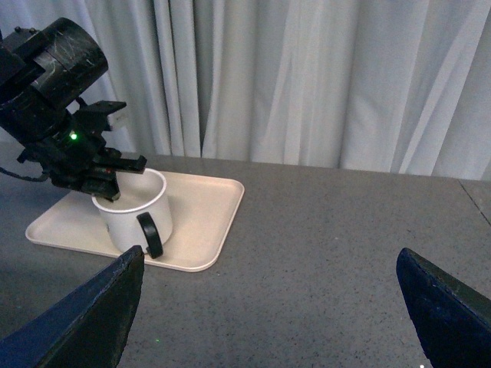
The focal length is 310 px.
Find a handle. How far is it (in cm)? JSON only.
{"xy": [146, 220], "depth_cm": 37.6}
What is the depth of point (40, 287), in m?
0.385
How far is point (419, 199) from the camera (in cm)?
53.9
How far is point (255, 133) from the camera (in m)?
0.622
